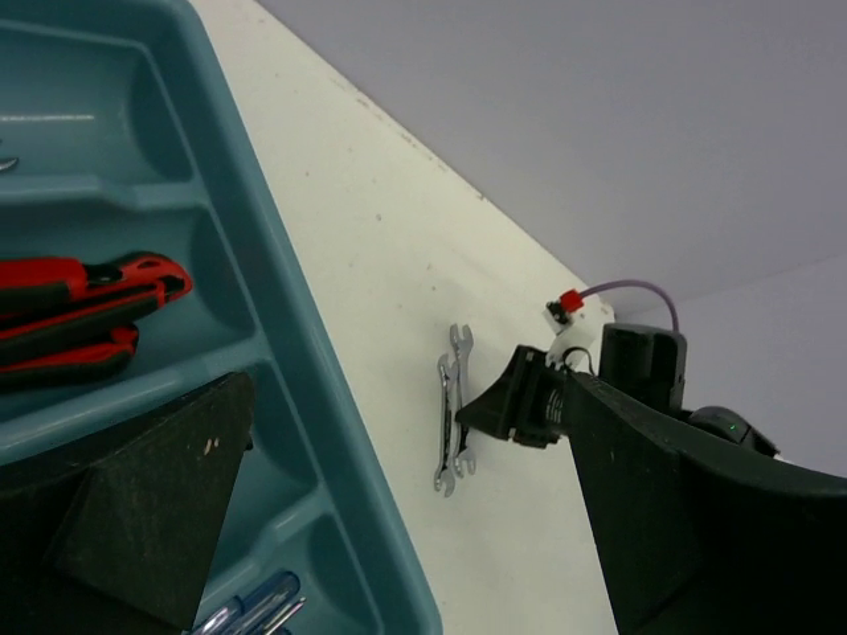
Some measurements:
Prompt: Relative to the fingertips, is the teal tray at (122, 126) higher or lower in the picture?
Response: In the picture, the teal tray at (122, 126) appears higher than the fingertips.

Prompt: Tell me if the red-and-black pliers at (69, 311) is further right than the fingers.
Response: No.

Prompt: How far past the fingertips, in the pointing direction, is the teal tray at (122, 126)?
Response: About 27.0 centimetres, forward only.

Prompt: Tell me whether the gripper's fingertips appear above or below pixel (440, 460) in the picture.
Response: In the picture, the gripper's fingertips are above pixel (440, 460).

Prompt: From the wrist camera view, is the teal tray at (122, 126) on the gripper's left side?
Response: Yes.

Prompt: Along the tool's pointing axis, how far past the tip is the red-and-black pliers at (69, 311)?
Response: 10.7 centimetres from the fingertips.

